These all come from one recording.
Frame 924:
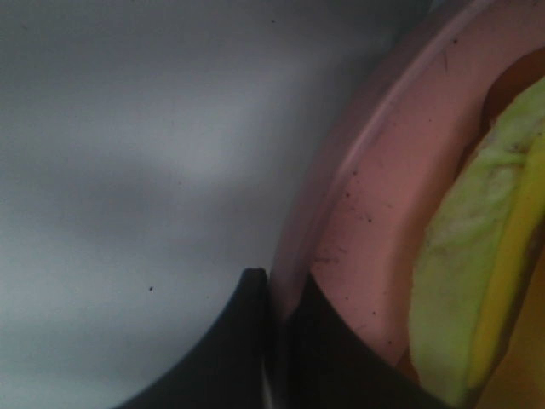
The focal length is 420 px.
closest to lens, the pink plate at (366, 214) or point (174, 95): the pink plate at (366, 214)
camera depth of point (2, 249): 173 mm
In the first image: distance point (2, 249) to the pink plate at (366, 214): 147 mm
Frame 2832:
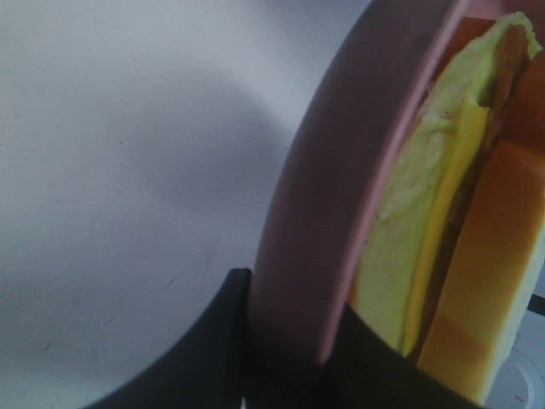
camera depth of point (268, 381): 81 mm
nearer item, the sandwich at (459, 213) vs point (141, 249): the sandwich at (459, 213)
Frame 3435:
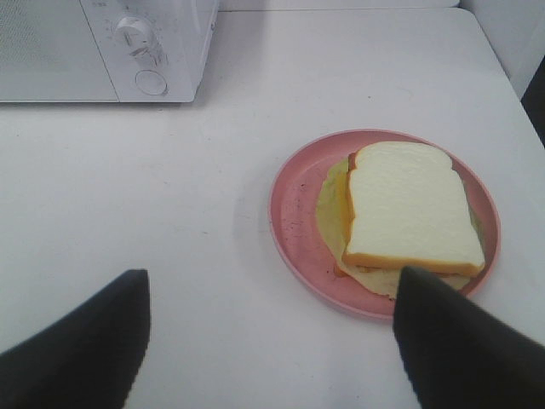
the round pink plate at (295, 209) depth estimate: 430 mm
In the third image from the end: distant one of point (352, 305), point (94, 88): point (94, 88)
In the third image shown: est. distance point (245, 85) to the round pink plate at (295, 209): 219 mm
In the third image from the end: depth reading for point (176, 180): 195 mm
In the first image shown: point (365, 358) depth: 74 mm
